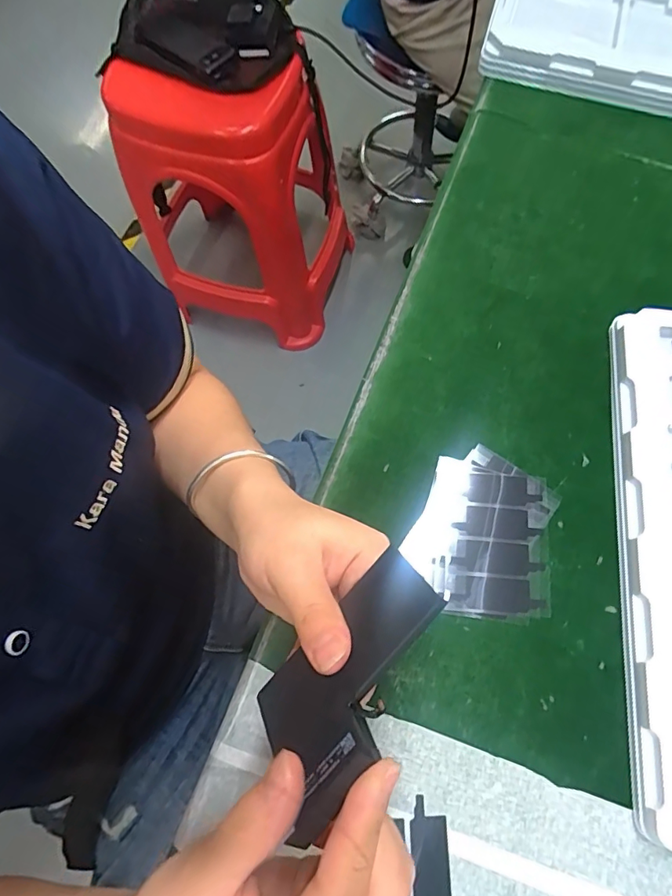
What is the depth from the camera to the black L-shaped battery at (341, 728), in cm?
18.5
